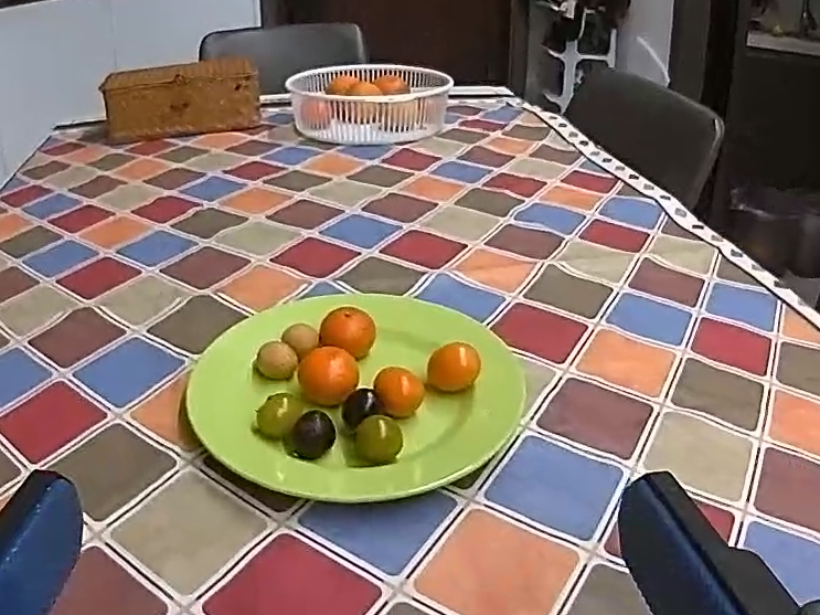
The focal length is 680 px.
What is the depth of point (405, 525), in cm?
36.0
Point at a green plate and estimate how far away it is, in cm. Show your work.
Position in the image: (458, 431)
Opposite edges: (187, 389), (522, 407)
Size in the image = sqrt((522 - 187)^2 + (407 - 389)^2) = 335 px
Actual size ≈ 21.9 cm
Depth = focal length * actual size / size in the image = 680 * 21.9 / 335 = 44.5 cm
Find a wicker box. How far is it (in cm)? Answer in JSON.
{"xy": [201, 96], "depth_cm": 104.7}
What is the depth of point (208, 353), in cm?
47.6
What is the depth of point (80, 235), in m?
0.725
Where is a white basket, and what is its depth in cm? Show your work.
Position in the image: (410, 116)
Opposite edges: (291, 104), (446, 104)
Size in the image = 446 - 291 = 155 px
Actual size ≈ 23.5 cm
Depth = focal length * actual size / size in the image = 680 * 23.5 / 155 = 103.1 cm
